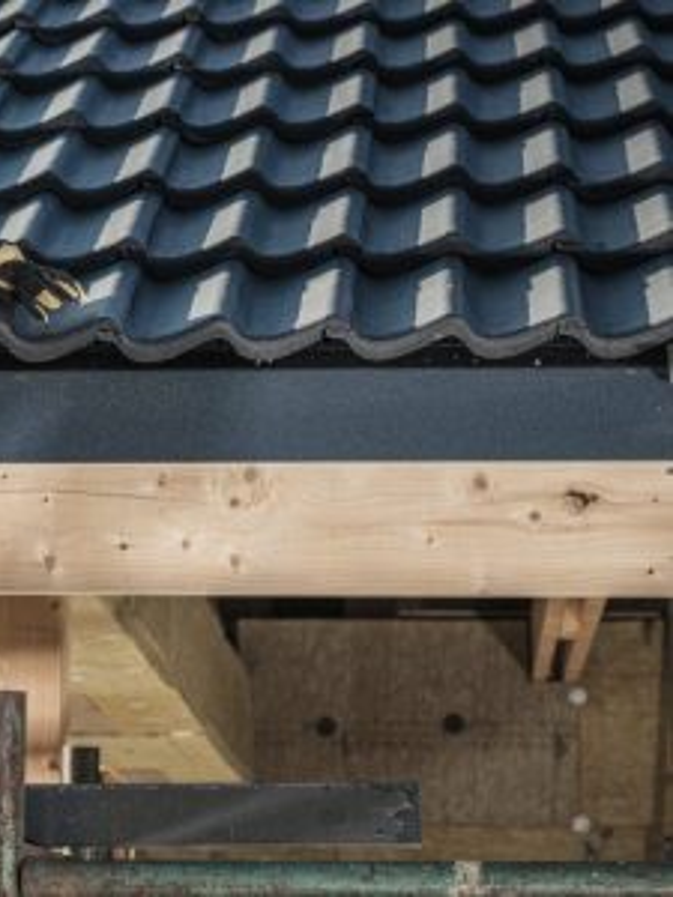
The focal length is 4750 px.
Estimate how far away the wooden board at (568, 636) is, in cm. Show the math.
Opposite edges: (568, 598), (568, 684)
Real size ≈ 24.1 cm
Size in pixels = 684 - 598 = 86 px
Distance from the camera = focal length × real size / size in pixels = 4750 × 24.1 / 86 = 1331.1 cm
